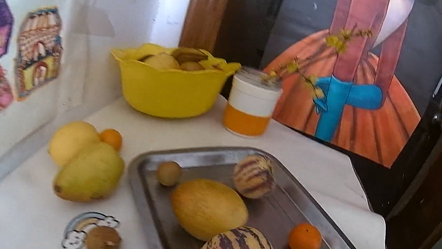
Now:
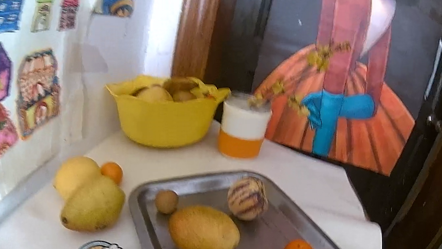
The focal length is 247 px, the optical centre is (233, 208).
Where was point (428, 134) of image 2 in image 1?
[432, 133]
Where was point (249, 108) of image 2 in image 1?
[259, 84]
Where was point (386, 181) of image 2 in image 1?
[386, 173]
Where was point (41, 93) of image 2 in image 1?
[42, 53]
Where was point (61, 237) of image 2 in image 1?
[52, 207]
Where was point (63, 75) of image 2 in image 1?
[67, 35]
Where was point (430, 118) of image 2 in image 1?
[436, 117]
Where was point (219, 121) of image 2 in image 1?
[225, 96]
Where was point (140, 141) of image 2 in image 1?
[143, 110]
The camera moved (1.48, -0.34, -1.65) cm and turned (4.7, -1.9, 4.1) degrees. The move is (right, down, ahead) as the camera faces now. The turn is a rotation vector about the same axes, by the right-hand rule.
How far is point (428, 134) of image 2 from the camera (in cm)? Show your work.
Same point in image 1: (432, 133)
Lens distortion: too large to triangulate
Depth by eye ≈ 68.6 cm
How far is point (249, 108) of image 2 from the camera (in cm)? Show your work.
Same point in image 1: (259, 84)
Lens distortion: too large to triangulate
Depth by eye ≈ 37.2 cm
